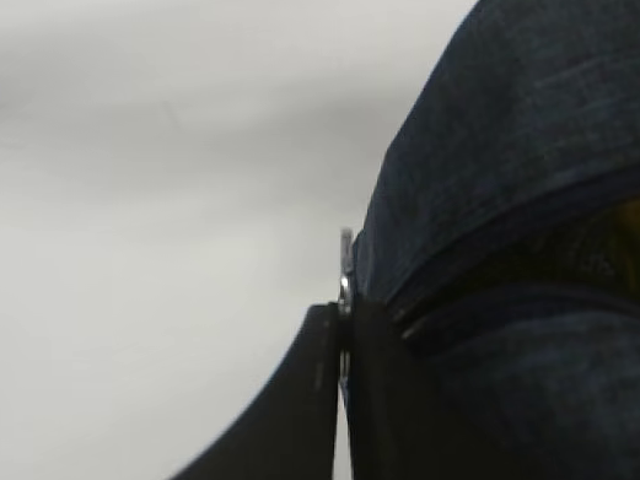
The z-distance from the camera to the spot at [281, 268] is 0.307 meters.
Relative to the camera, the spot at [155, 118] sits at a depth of 0.394 meters.
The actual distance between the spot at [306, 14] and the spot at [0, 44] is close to 0.231 meters.
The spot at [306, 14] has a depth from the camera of 0.485 meters.
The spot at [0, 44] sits 0.459 meters from the camera.
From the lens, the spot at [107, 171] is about 0.359 meters away.
